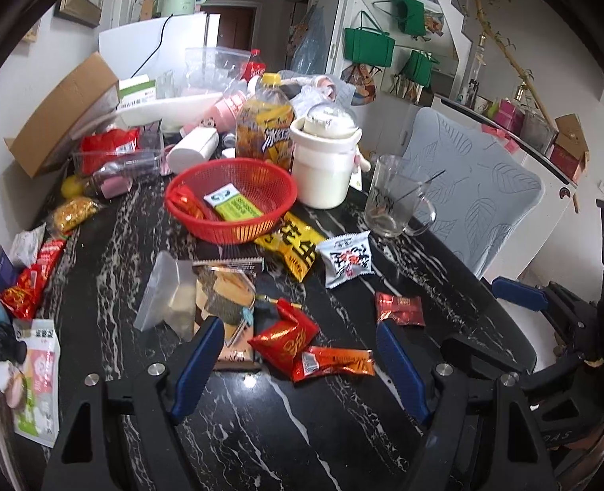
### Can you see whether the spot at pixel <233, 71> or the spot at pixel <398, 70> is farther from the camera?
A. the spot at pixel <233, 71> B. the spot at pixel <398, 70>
B

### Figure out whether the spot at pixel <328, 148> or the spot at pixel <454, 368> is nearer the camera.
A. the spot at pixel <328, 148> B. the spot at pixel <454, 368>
B

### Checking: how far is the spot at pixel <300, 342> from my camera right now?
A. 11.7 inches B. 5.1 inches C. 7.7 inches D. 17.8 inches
C

